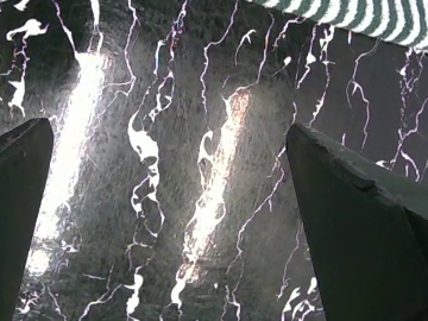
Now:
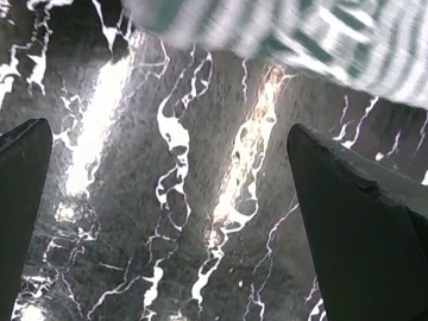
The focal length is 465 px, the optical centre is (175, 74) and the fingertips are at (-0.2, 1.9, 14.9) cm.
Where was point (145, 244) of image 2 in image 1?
[124, 252]
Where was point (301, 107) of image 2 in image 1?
[256, 115]
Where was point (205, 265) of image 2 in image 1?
[181, 269]
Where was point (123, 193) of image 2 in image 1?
[100, 204]
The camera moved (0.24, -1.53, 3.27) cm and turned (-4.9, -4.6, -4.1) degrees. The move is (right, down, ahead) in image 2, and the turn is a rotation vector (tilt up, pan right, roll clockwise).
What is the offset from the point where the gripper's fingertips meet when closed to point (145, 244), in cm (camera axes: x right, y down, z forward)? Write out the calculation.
In image 1: (124, 252)
Lens distortion: small
Corrected for the turn = (124, 252) rotated by (4.9, 4.6, 4.1) degrees = (152, 204)
Parallax in y = 204 - 244 = -40 px
Pixels from centre = 204 - 74 = 130 px
Depth = (focal length · move down - pixels from centre · move ahead) / parallax = (465 · (-1.53) - 130 · 3.27) / (-40) = (-711.45 - 425.1) / (-40) = -1136.55 / (-40) = 28.4 cm
Right of the camera = (x - centre x) · depth / focal length = (145 - 175) · 28.4 / 465 = -1.8 cm
Down from the camera = (y - centre y) · depth / focal length = (244 - 74) · 28.4 / 465 = 10.4 cm
From the fingertips = (right, down, depth) - fingertips = (-1.8, 10.4, 28.4) - (-0.2, 1.9, 14.9) = (-1.6, 8.5, 13.5) cm
Between the fingers? no
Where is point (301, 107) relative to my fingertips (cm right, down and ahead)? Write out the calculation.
In image 1: (256, 115)
Lens distortion: small
Corrected for the turn = (256, 115) rotated by (4.9, 4.6, 4.1) degrees = (293, 83)
Parallax in y = 83 - 107 = -24 px
Pixels from centre = 83 - 74 = 9 px
Depth = (focal length · move down - pixels from centre · move ahead) / parallax = (465 · (-1.53) - 9 · 3.27) / (-24) = (-711.45 - 29.43) / (-24) = -740.88 / (-24) = 30.9 cm
Right of the camera = (x - centre x) · depth / focal length = (301 - 175) · 30.9 / 465 = 8.4 cm
Down from the camera = (y - centre y) · depth / focal length = (107 - 74) · 30.9 / 465 = 2.2 cm
From the fingertips = (right, down, depth) - fingertips = (8.4, 2.2, 30.9) - (-0.2, 1.9, 14.9) = (8.6, 0.3, 16.0) cm
Between the fingers? no
